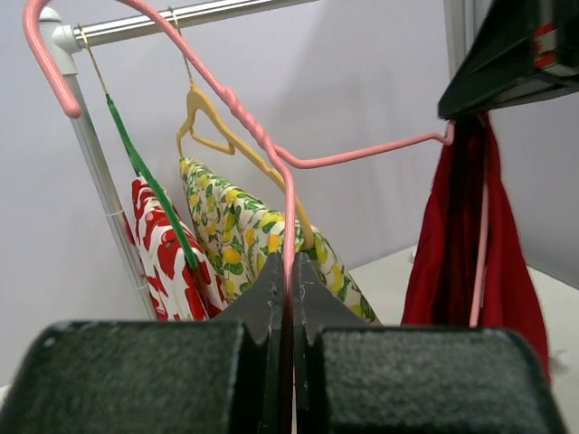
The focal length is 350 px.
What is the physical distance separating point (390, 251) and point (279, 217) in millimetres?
615

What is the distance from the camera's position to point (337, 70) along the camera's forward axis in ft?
2.319

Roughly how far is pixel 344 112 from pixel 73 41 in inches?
19.86

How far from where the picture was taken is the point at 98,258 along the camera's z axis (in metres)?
0.674

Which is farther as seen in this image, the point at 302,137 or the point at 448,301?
the point at 302,137

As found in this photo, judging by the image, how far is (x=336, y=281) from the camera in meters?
0.322

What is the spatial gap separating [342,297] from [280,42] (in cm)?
51.9

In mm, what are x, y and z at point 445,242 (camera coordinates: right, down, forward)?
(114, 21, 252)

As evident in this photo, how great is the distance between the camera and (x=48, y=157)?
59.9cm

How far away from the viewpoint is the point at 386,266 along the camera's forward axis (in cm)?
83.6

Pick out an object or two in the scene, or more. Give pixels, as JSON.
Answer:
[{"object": "hanger", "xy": [288, 226]}]

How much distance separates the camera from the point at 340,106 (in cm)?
73.1

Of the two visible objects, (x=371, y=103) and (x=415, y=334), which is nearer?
(x=415, y=334)

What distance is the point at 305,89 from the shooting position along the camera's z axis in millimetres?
698

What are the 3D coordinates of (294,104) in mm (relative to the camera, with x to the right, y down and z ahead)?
(15, -217, 702)

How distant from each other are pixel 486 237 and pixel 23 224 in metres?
0.704

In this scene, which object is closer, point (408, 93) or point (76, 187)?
point (76, 187)

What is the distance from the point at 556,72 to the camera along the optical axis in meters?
0.183
